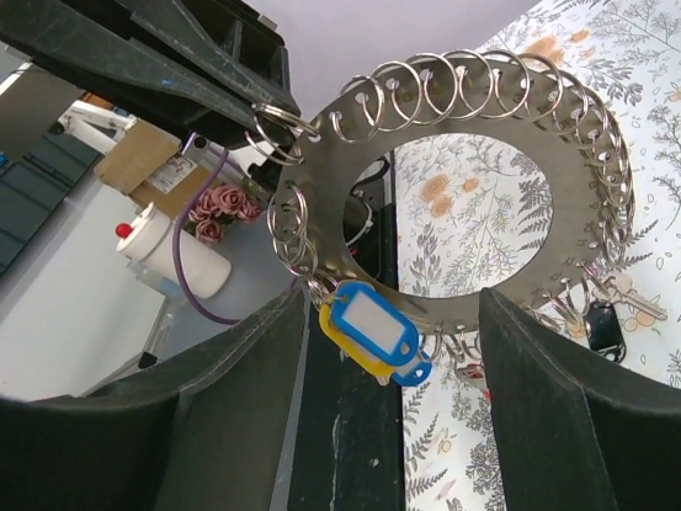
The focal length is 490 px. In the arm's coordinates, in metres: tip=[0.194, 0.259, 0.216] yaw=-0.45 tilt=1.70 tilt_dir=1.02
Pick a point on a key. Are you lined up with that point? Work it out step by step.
Key: pixel (620, 282)
Where the gripper would land if lowered vertically: (627, 502)
Error right in the image ~ 0.043 m
Error up in the image ~ 0.131 m
Image right, in the arm's axes = (cos(yaw), sin(yaw)) = (cos(-0.45), sin(-0.45)) = (0.900, -0.435)
Image up, in the arm's axes = (-sin(yaw), cos(yaw)) = (0.435, 0.900)
Move = error right * image right + error up * image up = 0.043 * (0.900, -0.435) + 0.131 * (0.435, 0.900) = (0.096, 0.099) m
Goal = tip + move = (0.194, 0.259) + (0.096, 0.099) = (0.290, 0.358) m
Length of the move = sqrt(0.096**2 + 0.099**2) = 0.138 m
Lined up (within 0.02 m)? 0.138 >= 0.02, so no
